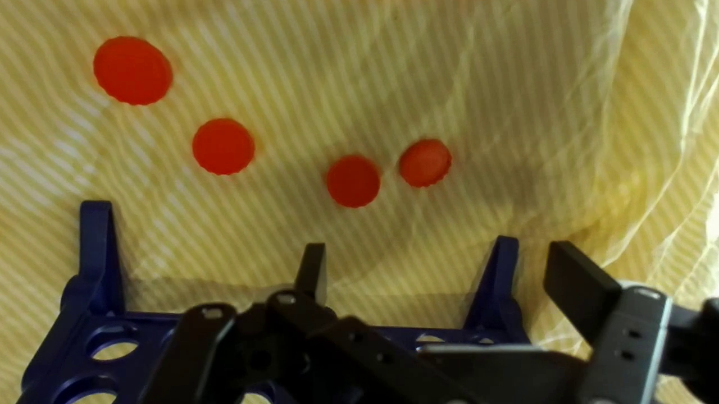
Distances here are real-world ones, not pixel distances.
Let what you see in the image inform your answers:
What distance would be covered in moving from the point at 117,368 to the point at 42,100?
0.136 meters

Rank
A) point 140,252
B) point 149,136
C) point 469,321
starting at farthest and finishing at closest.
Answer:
point 469,321 → point 140,252 → point 149,136

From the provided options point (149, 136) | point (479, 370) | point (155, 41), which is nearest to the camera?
point (479, 370)

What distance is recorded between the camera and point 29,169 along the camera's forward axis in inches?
8.51

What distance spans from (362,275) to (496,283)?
3.67 inches

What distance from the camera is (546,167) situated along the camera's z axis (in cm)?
23.8

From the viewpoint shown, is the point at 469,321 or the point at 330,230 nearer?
the point at 330,230

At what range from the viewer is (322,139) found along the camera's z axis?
23.6 cm

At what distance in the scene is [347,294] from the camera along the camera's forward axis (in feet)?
0.946

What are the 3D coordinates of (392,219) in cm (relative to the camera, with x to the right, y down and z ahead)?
(2.0, 0.9, 26.6)

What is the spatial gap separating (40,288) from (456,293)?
27.0cm

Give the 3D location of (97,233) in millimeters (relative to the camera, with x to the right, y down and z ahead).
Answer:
(-152, 17, 236)

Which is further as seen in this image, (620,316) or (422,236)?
(422,236)

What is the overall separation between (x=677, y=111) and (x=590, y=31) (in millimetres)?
63

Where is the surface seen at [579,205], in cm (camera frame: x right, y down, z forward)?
(12.7, 0.0, 24.1)

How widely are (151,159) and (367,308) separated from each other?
17.0cm

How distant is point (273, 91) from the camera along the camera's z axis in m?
0.219

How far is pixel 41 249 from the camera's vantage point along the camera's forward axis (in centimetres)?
24.0

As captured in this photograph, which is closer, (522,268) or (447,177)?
(447,177)

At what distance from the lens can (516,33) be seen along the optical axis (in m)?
0.210

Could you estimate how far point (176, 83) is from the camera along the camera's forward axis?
0.685 ft

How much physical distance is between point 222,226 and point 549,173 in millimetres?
197

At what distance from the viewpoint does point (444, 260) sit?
0.939 feet
